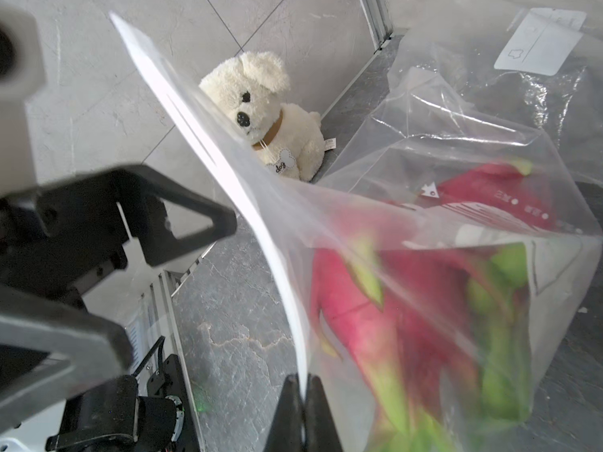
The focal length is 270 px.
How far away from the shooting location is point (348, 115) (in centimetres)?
52.3

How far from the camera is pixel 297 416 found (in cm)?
7.1

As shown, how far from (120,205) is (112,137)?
38.4cm

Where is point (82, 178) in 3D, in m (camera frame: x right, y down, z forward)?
(-0.123, -0.025, 0.156)

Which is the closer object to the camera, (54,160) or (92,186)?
(92,186)

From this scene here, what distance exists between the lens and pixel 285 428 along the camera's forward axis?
0.218ft

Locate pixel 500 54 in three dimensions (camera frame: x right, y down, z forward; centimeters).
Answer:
(20.8, -16.7, 28.3)

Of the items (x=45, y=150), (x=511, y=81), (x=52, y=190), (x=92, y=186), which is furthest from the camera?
(x=45, y=150)

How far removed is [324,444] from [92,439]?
0.35 m

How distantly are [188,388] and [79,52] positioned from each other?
0.50m

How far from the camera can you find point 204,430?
37.6 cm

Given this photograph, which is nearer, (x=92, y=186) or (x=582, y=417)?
(x=92, y=186)

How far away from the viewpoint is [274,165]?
0.44m

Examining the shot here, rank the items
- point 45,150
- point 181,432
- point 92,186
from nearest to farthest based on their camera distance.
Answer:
1. point 92,186
2. point 181,432
3. point 45,150

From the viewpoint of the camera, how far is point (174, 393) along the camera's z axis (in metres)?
0.43

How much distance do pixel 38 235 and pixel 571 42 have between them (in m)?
0.43

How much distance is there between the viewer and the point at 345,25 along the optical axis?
584 millimetres

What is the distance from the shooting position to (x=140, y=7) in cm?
42.4

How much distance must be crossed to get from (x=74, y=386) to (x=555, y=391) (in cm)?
31.6

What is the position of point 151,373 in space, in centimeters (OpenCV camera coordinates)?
(-26.7, 24.6, 48.4)

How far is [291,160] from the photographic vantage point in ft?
1.47

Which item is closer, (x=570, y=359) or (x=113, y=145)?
(x=570, y=359)

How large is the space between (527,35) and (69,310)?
0.41m
